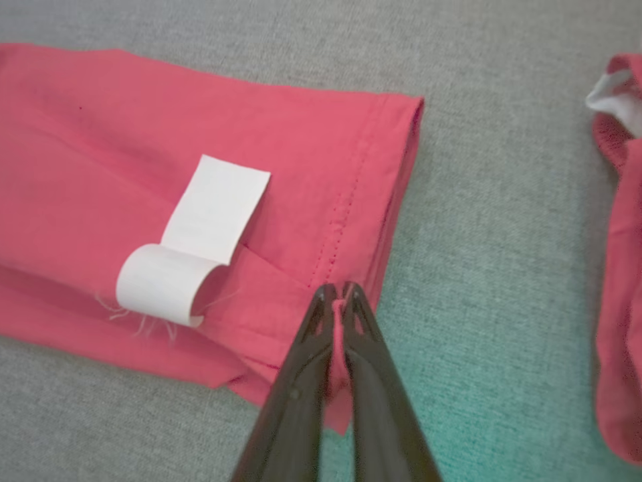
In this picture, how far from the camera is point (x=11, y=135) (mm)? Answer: Roughly 140mm.
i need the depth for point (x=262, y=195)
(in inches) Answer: Roughly 4.5in.
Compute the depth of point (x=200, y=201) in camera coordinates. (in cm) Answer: Roughly 11.3cm.
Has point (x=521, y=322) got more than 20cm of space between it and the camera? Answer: No.
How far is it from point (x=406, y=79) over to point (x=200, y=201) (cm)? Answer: Roughly 9.9cm.
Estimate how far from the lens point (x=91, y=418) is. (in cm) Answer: Roughly 12.1cm.
